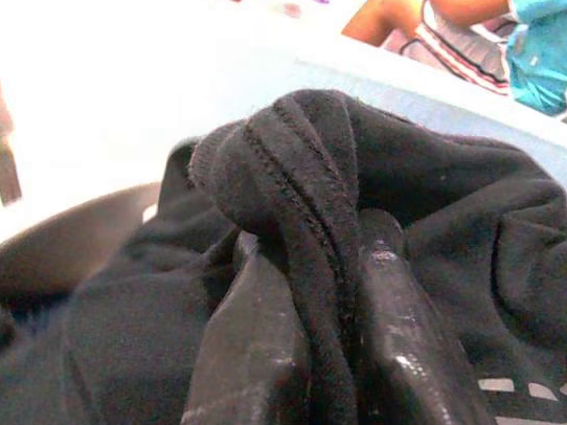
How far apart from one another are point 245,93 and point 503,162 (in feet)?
0.510

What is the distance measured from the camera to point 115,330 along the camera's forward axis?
0.100 metres

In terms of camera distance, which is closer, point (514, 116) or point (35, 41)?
point (35, 41)

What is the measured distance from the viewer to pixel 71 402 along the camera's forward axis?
0.095m

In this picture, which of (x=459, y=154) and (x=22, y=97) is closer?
(x=459, y=154)

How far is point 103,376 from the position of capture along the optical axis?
0.306ft

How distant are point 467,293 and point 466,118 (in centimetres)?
18.6

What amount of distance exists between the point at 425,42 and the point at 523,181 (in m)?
0.967

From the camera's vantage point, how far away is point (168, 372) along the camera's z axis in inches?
3.67

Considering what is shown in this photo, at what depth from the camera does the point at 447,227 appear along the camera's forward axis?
0.104 m

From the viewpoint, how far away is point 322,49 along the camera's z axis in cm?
22.4

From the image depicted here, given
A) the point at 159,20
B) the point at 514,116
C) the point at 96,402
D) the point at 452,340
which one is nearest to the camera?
the point at 452,340

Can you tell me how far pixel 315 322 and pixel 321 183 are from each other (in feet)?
0.067

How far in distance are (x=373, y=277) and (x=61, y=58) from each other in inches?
8.56

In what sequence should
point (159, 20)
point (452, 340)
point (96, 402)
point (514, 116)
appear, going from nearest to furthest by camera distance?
point (452, 340)
point (96, 402)
point (159, 20)
point (514, 116)

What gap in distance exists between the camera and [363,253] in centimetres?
6.9

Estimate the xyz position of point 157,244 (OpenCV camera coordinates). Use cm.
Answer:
(-4.0, 1.0, 13.3)

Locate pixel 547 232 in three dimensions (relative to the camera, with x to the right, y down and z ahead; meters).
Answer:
(0.069, 0.005, 0.108)

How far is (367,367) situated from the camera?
0.181 feet

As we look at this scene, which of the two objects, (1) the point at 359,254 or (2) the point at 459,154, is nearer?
(1) the point at 359,254

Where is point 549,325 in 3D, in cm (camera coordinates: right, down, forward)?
(6.8, 2.9, 10.6)

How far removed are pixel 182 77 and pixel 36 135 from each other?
9.5 cm

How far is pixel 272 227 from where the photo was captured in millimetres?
66
